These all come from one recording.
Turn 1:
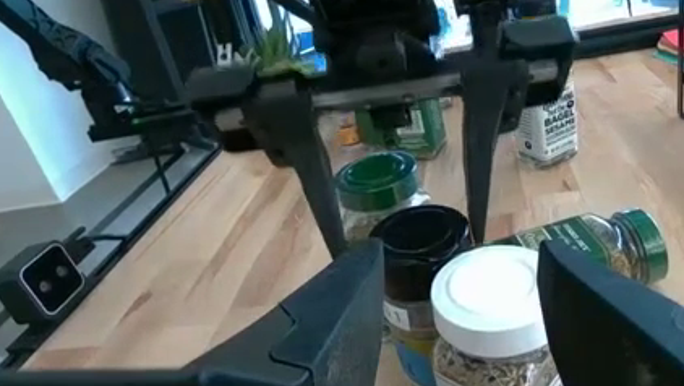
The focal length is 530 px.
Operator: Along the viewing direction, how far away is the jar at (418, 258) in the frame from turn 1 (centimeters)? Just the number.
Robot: 20.6
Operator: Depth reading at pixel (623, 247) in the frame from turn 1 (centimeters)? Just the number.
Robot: 27.1
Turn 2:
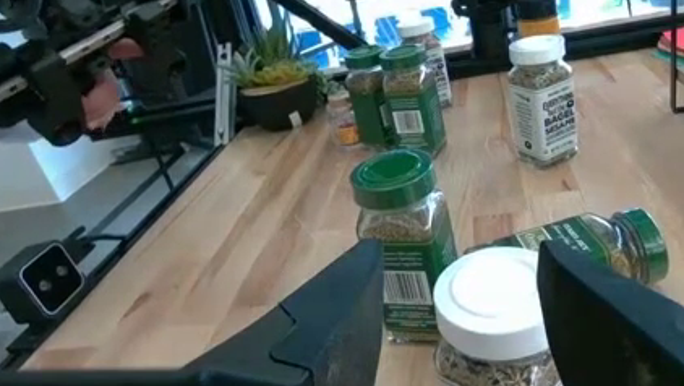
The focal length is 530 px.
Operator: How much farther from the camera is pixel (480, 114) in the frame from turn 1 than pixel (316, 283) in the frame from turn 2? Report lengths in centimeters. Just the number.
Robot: 14.3
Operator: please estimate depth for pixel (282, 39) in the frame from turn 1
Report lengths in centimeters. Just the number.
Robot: 70.5
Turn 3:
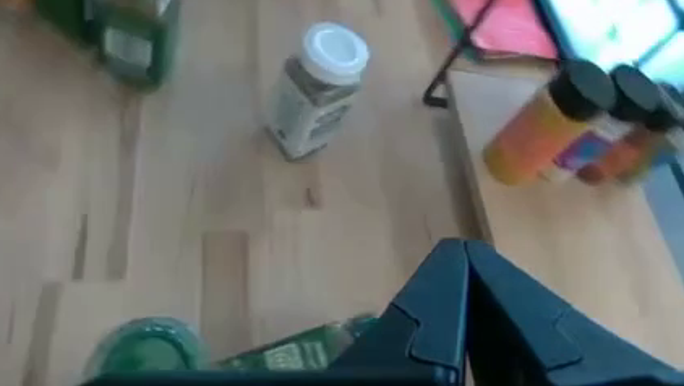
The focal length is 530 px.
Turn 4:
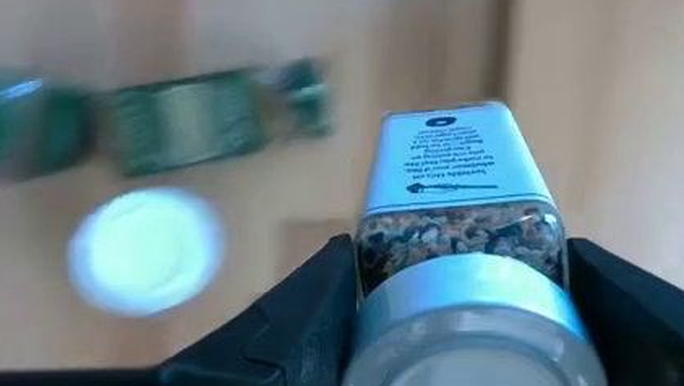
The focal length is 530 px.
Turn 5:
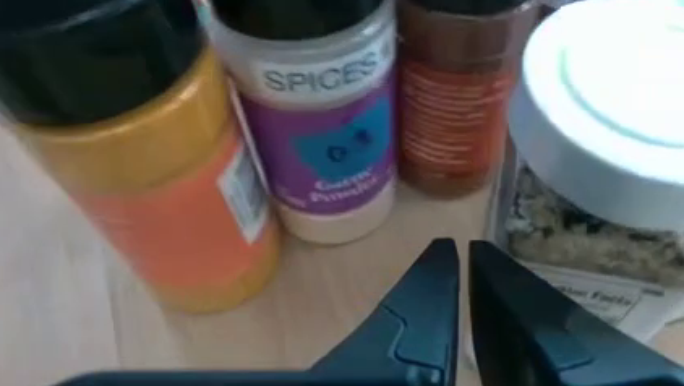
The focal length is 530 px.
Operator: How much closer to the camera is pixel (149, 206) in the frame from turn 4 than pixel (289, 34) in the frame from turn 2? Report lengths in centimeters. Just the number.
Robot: 51.1
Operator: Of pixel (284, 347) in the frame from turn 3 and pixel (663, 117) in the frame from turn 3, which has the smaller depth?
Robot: pixel (284, 347) in the frame from turn 3
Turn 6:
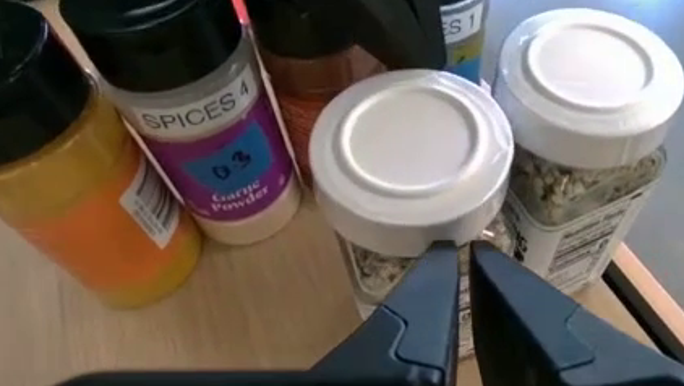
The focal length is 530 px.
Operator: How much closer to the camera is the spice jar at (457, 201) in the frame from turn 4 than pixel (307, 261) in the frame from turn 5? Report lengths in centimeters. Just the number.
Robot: 8.9
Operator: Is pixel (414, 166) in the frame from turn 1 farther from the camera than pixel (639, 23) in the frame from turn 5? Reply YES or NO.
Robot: YES.
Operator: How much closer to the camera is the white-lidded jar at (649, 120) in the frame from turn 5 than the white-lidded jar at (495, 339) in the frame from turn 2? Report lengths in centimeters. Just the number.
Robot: 8.4
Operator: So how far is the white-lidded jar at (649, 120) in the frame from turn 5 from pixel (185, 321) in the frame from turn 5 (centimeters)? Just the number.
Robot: 15.2
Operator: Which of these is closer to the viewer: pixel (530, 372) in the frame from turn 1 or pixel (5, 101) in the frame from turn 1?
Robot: pixel (530, 372) in the frame from turn 1
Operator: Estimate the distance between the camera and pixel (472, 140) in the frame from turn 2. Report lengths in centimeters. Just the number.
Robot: 53.0
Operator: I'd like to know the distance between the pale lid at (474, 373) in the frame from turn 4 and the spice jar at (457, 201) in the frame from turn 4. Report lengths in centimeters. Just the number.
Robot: 3.3
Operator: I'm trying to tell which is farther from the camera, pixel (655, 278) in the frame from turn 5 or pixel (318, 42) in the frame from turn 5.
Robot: pixel (318, 42) in the frame from turn 5
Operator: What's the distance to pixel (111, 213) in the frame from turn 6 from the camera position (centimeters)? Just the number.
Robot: 18.0
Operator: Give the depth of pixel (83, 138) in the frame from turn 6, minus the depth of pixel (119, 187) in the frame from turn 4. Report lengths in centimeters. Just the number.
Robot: -14.0
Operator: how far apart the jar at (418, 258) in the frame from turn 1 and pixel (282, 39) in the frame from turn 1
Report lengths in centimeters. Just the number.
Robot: 56.0
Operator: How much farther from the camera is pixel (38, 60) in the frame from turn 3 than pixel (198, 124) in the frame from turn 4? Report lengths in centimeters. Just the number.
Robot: 14.2
